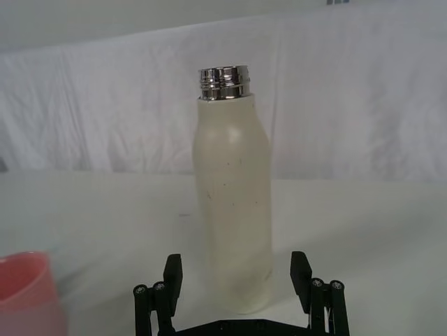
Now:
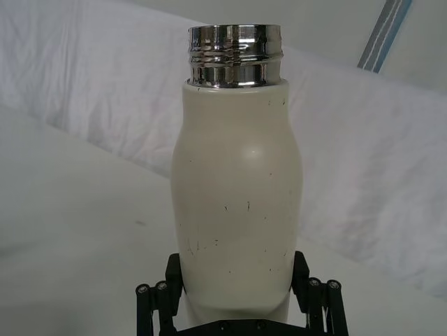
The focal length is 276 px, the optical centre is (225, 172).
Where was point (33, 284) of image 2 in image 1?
[117, 284]
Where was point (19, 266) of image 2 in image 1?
[101, 276]
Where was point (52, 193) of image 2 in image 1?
[102, 219]
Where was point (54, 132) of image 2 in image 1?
[83, 175]
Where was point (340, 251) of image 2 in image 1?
[375, 182]
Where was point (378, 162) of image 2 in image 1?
[378, 85]
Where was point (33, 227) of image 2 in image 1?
[99, 246]
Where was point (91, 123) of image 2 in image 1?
[111, 156]
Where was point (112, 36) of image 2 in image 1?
[101, 72]
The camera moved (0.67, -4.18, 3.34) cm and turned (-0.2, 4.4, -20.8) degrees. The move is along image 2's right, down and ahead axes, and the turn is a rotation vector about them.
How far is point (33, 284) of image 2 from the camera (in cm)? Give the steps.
Same point in image 1: (117, 284)
Lens distortion: small
Without the rotation = (117, 284) rotated by (0.2, -4.4, 20.8) degrees = (58, 236)
Shift in y = 236 - 284 = -48 px
Pixels from centre = 236 - 172 = 64 px
Depth = (focal length × move down - pixels from centre × move ahead) / shift = (276 × (-4.18) - 64 × 3.34) / (-48) = (-1153.68 - 213.76) / (-48) = -1367.44 / (-48) = 28.5 cm
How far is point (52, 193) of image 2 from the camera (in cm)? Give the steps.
Same point in image 1: (102, 219)
Lens distortion: small
Without the rotation = (102, 219) rotated by (0.2, -4.4, 20.8) degrees = (67, 167)
Shift in y = 167 - 193 = -26 px
Pixels from centre = 167 - 172 = -5 px
Depth = (focal length × move down - pixels from centre × move ahead) / shift = (276 × (-4.18) - (-5) × 3.34) / (-26) = (-1153.68 - (-16.7)) / (-26) = -1136.98 / (-26) = 43.7 cm
